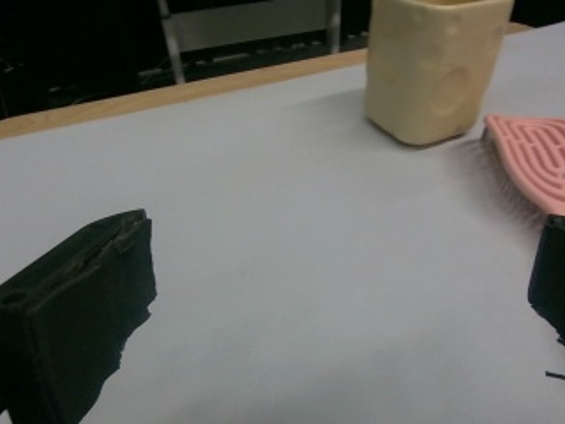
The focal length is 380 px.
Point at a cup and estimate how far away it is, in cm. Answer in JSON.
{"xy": [436, 37], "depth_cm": 26.3}
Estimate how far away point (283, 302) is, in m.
0.21
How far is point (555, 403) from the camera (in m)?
0.17
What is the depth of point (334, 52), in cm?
182.6
